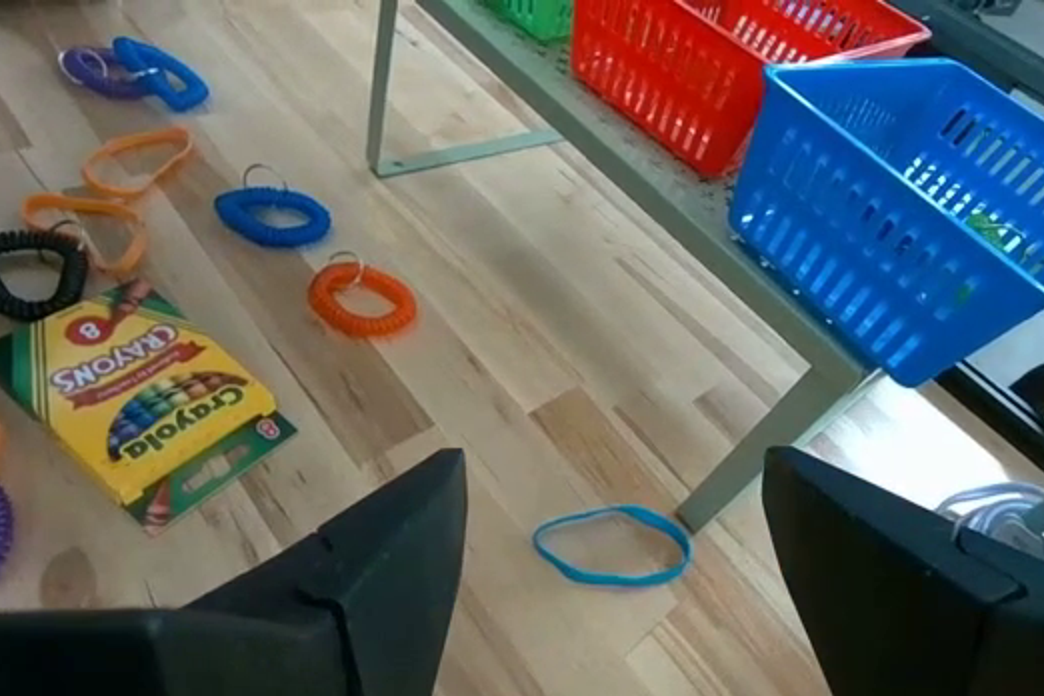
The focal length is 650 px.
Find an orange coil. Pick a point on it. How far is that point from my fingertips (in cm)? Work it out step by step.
Where the fingertips would meet: at (628, 467), depth ≈ 10.9 cm
Orange coil: at (343, 277), depth ≈ 36.1 cm
Forward = object depth - fingertip depth = 36.1 - 10.9 = 25.2 cm
Right of the fingertips ≈ -13.6 cm
Down from the fingertips ≈ -6.4 cm
Distance = √(forward² + right² + down²) = √(25.2² + (-13.6)² + (-6.4)²) = 29.3 cm
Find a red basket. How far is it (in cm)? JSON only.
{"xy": [671, 57], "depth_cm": 25.5}
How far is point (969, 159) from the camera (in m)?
0.289
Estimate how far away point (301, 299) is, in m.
0.350
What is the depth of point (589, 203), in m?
0.484
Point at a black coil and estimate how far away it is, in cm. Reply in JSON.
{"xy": [15, 241], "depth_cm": 31.3}
